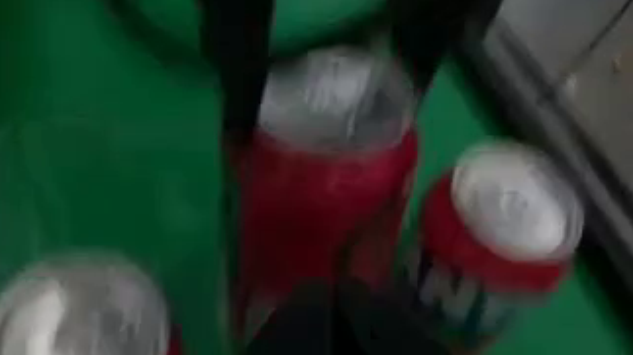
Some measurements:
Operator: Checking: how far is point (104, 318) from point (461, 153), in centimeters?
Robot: Looks like 32.3 cm.
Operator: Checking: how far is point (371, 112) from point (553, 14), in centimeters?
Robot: Looks like 235.7 cm.
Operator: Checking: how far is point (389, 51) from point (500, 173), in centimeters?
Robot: Looks like 9.4 cm.
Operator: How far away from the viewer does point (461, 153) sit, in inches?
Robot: 18.1 in or so.
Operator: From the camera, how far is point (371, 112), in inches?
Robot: Roughly 7.8 in.
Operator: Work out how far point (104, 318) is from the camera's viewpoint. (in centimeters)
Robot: That's 18.7 cm.
